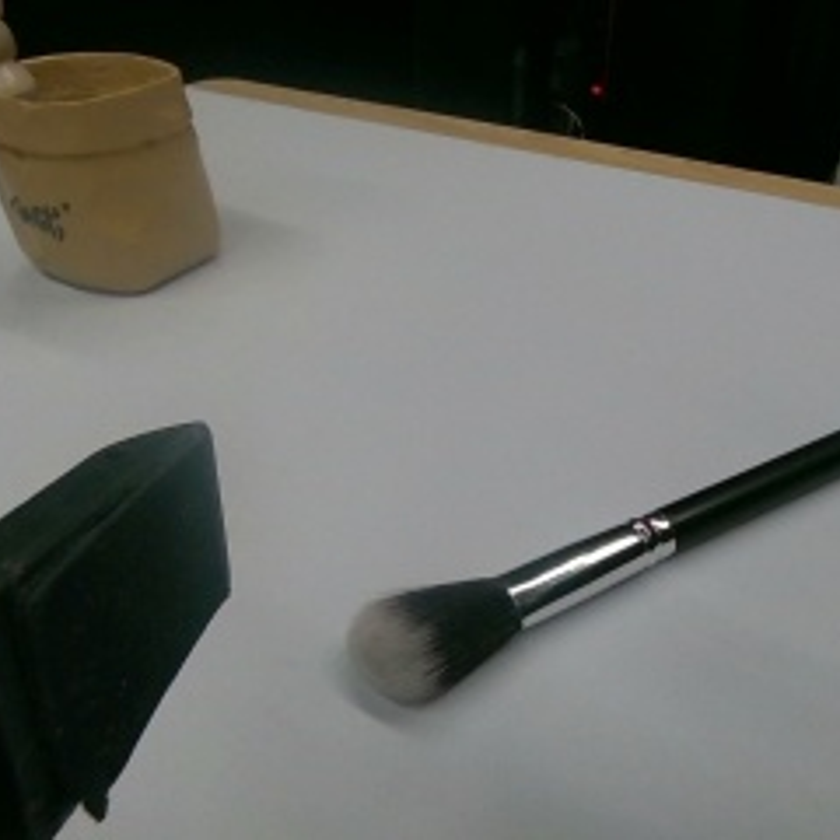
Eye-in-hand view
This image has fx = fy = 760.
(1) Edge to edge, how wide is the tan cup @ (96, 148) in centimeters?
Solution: 7.7 centimeters
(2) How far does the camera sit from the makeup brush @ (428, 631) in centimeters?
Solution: 15.7 centimeters
